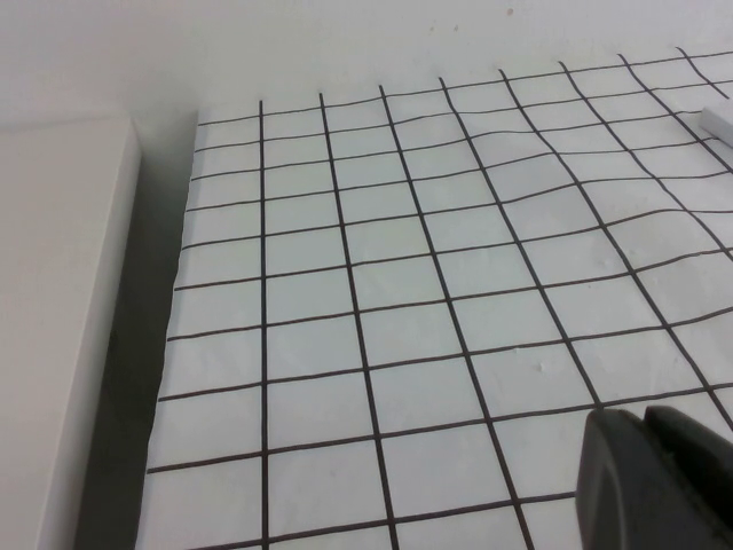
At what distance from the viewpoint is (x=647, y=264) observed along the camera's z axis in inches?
14.61

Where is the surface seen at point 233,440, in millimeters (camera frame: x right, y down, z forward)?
(-61, 73, 310)

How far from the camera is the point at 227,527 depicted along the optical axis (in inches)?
10.90

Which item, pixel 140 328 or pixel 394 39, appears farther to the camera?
pixel 140 328

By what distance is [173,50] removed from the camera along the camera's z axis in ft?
1.820

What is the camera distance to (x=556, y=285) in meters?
0.367

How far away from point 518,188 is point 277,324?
0.185m

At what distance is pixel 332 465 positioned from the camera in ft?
0.964

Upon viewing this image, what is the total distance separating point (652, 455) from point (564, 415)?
0.211 metres

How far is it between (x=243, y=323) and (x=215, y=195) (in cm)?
14.2

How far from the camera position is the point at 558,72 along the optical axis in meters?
0.568

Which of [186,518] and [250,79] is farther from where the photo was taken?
[250,79]

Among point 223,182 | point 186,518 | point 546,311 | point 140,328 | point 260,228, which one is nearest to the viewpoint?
point 186,518

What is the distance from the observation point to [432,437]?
30.0 cm

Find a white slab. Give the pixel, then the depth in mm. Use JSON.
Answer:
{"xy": [57, 322], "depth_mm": 386}

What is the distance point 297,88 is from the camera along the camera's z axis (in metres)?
0.586

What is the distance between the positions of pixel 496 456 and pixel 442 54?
15.41 inches

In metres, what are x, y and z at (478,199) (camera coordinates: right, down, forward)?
(0.071, -0.050, 0.441)
